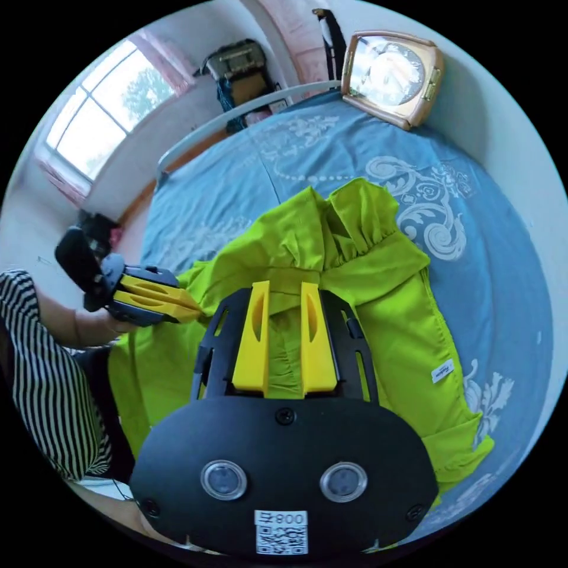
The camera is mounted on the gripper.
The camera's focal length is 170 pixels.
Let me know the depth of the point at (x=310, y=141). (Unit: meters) About 0.346 meters.
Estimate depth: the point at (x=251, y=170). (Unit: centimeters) About 36.5 centimeters.
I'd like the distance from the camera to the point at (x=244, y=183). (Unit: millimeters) About 355 millimeters.
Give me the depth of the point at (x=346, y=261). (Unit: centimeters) About 21.6 centimeters.
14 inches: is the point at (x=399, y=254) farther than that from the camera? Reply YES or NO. NO.
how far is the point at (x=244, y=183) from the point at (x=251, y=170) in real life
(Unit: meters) About 0.050 meters.
